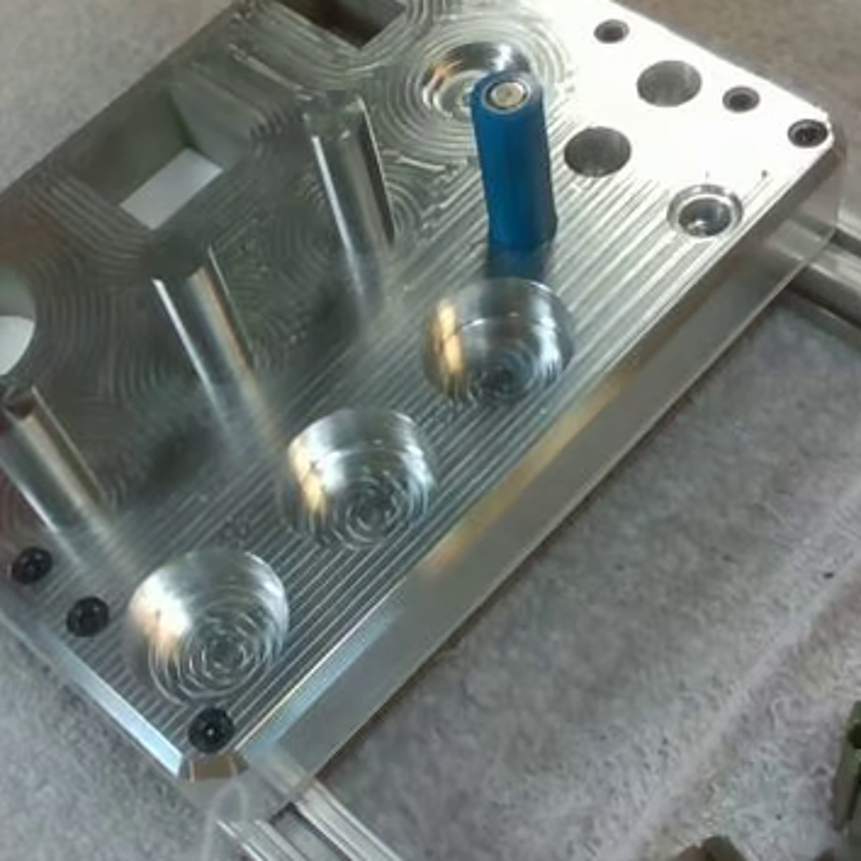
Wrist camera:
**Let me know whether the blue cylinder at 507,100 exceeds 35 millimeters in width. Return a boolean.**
false

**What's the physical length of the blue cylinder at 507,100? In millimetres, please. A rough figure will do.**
roughly 46 millimeters

